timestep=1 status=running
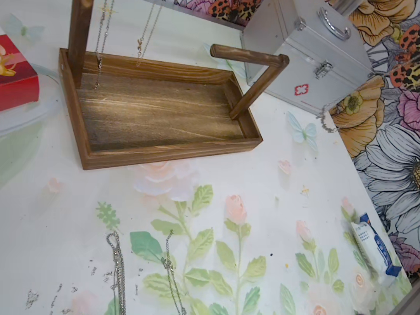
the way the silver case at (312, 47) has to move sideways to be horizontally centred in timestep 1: left.
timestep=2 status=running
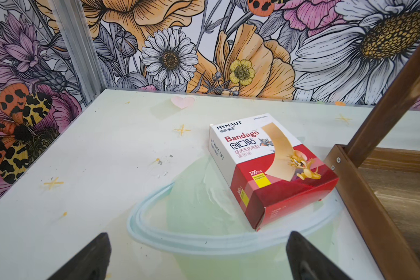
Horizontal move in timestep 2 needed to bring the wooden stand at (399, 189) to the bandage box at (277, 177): left.
